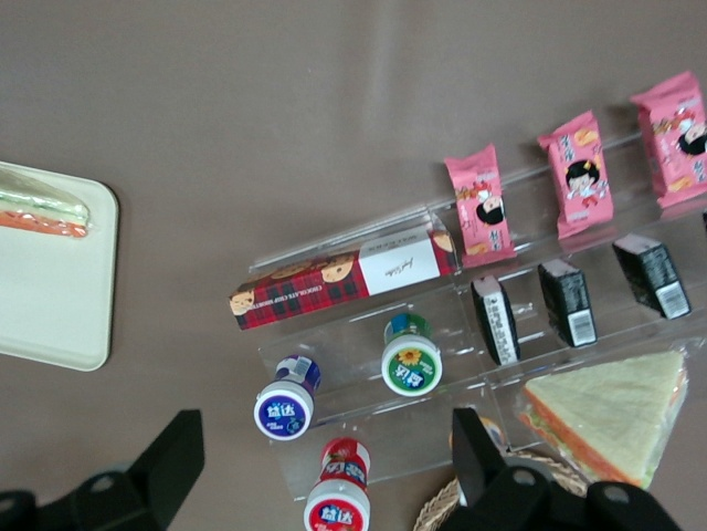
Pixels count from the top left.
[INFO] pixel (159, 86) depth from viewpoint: 20 inches
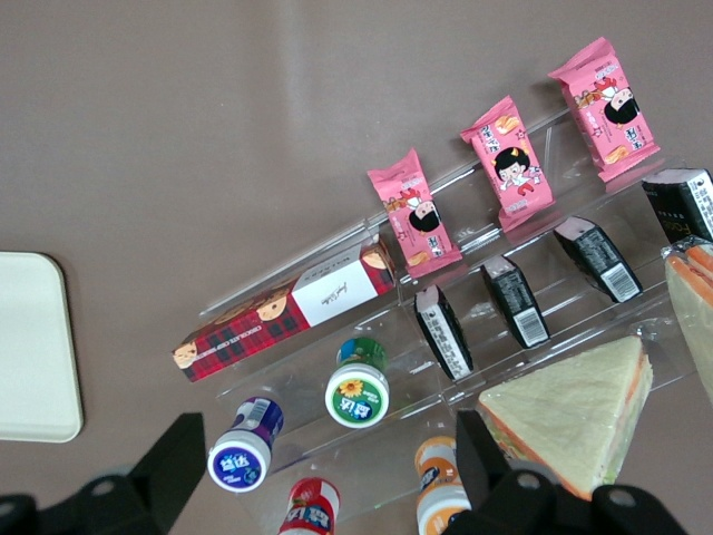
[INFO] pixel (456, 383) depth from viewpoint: 15 inches
